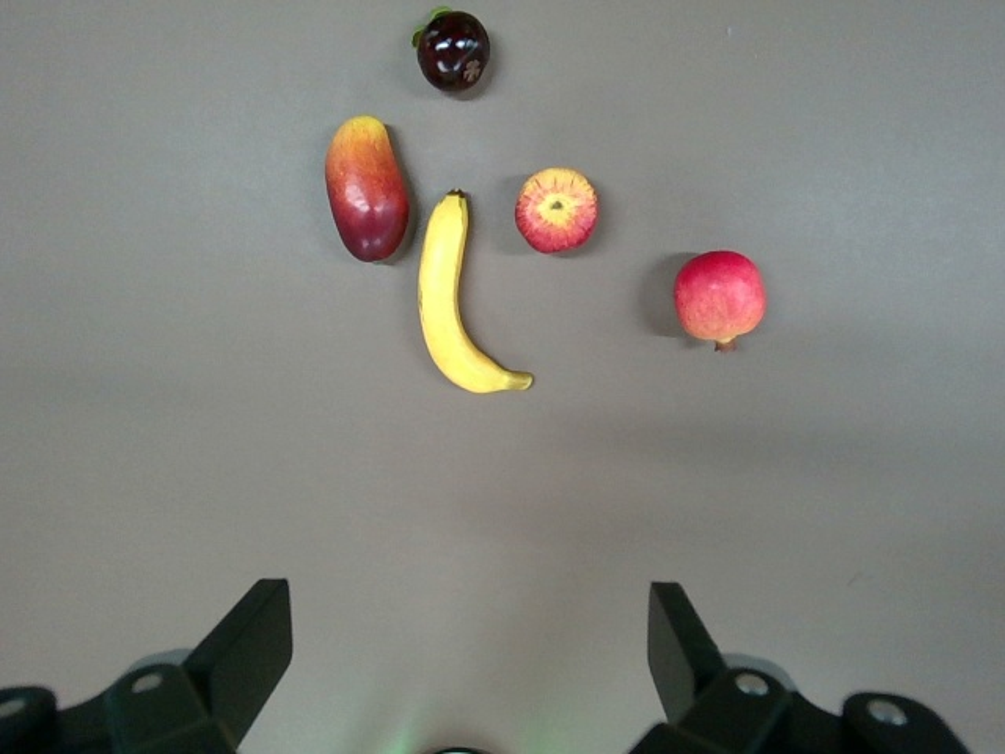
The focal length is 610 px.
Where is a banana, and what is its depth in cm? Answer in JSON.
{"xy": [456, 354], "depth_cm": 55.2}
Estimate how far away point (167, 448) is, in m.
0.627
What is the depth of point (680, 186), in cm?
54.4
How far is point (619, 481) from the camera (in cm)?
60.9
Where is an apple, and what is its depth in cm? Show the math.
Location: (556, 203)
Edge pixels: (556, 167), (556, 252)
Apparent size = 252 - 167 = 85 px
True size ~ 6.7 cm
Distance = focal length * true size / apparent size = 610 * 6.7 / 85 = 48.1 cm
